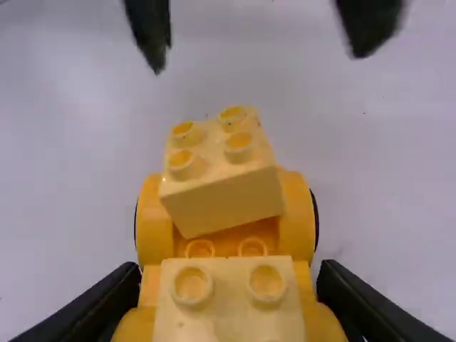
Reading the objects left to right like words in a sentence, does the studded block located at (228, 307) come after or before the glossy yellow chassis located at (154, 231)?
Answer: After.
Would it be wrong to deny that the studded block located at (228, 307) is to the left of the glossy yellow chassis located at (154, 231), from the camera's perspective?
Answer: No.
